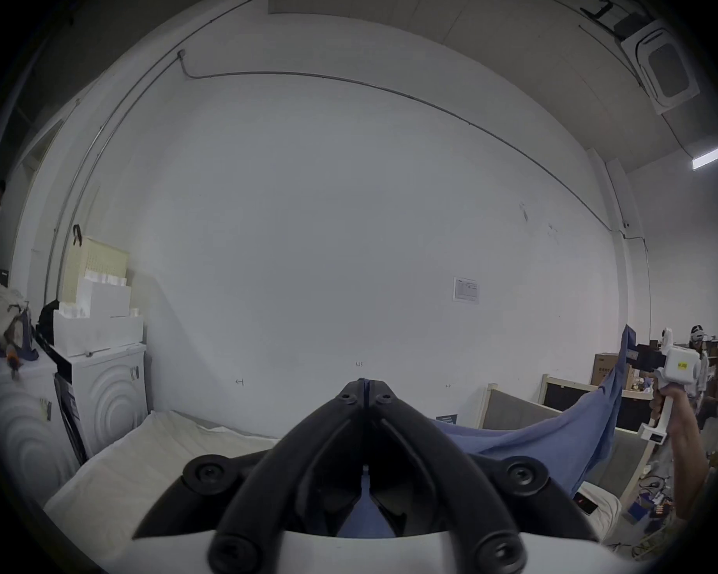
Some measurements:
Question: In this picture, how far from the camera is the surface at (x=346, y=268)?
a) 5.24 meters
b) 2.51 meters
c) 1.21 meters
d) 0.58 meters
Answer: c

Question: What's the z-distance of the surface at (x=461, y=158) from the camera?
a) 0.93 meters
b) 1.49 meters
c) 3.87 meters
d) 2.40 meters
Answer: b

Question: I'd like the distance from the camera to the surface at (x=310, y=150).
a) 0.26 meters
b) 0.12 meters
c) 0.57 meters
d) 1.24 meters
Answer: d

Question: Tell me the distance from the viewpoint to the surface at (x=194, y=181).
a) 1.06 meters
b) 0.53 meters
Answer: a

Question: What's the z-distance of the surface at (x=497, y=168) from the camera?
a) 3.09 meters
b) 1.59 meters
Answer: b

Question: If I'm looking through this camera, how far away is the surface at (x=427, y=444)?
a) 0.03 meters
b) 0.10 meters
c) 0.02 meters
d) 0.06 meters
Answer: d

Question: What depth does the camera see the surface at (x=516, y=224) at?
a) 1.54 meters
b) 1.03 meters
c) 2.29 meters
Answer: a

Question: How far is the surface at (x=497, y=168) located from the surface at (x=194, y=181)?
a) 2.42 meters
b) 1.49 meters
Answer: a

